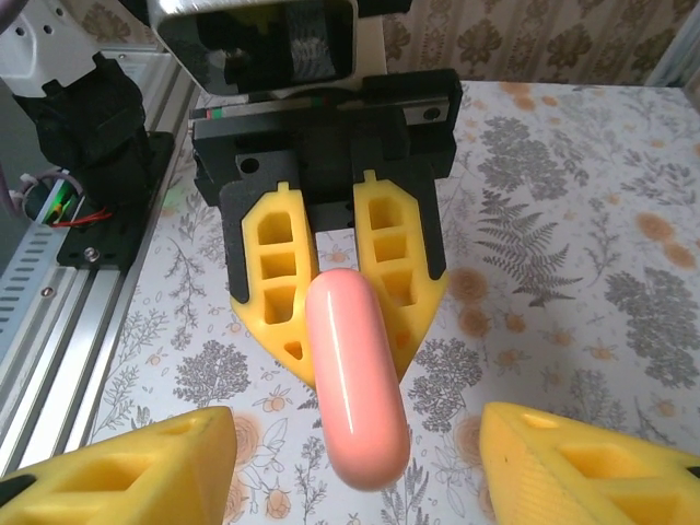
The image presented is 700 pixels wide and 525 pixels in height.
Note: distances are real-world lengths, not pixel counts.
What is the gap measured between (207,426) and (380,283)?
67 millimetres

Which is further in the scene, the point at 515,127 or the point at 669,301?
the point at 515,127

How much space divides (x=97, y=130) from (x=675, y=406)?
54.3 cm

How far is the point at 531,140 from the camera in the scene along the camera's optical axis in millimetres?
553

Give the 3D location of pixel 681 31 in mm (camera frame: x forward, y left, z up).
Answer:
(638, -496, 348)

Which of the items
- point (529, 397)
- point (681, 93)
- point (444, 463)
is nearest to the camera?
point (444, 463)

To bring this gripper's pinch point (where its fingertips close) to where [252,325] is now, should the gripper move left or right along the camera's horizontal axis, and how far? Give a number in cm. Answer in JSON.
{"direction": "left", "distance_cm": 3.2}

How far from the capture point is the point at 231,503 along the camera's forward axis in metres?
0.306

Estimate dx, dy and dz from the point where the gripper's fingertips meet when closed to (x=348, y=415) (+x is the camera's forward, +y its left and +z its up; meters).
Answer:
(0.010, 0.002, -0.001)

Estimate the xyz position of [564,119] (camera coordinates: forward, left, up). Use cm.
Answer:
(58.2, -29.1, 19.6)

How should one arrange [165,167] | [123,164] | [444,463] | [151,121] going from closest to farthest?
1. [444,463]
2. [123,164]
3. [165,167]
4. [151,121]

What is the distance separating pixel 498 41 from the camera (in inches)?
25.79

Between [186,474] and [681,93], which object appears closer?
[186,474]

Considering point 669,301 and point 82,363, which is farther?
point 669,301

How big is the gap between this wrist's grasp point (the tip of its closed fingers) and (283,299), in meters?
0.052

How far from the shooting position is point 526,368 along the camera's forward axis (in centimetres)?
37.4

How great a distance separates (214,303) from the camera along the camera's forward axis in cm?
40.0

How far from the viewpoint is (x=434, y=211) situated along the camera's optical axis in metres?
0.133

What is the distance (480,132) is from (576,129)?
135 mm

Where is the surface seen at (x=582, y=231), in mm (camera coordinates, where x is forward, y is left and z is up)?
(467, -252, 34)

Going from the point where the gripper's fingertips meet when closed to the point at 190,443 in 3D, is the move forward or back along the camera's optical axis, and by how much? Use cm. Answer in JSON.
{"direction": "back", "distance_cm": 2.0}

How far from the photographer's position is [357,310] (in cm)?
11.2

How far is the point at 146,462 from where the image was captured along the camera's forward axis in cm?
7.0

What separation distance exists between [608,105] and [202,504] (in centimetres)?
71.3

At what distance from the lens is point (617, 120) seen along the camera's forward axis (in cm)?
58.6

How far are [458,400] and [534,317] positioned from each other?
0.115 m

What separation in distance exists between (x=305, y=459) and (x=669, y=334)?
0.352 meters
